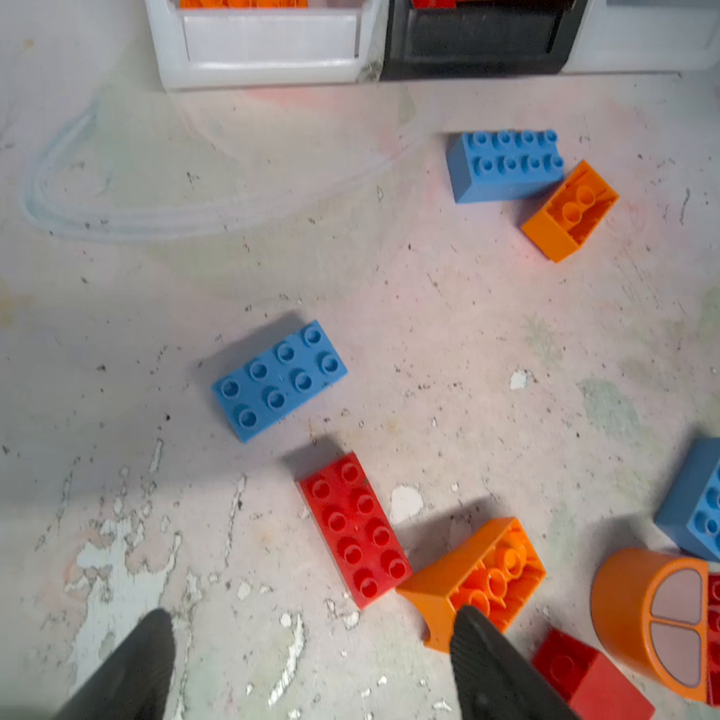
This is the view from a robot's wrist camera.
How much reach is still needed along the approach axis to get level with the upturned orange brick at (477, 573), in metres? 0.077 metres.
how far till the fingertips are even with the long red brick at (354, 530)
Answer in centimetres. 8.3 centimetres.
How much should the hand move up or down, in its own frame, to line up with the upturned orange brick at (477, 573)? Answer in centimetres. Down 8.0 centimetres.
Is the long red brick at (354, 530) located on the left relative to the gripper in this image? No.
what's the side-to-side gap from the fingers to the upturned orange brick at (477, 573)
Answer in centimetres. Right 8.2 centimetres.
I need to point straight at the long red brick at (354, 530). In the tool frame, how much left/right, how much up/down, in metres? Right 0.021 metres; down 0.059 metres.
